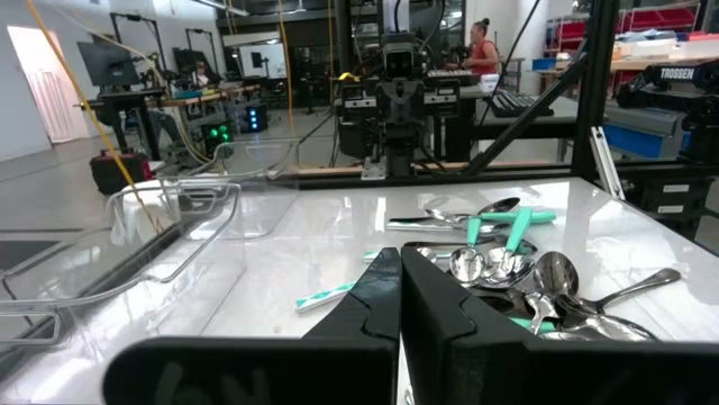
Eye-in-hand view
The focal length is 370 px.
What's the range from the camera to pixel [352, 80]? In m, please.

0.592 m

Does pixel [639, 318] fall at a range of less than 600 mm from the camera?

yep

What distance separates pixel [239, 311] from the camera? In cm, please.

39.0 cm

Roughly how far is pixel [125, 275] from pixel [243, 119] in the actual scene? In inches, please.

152.5 in

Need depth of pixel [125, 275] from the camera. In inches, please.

18.0 in

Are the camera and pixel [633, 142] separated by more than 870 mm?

yep

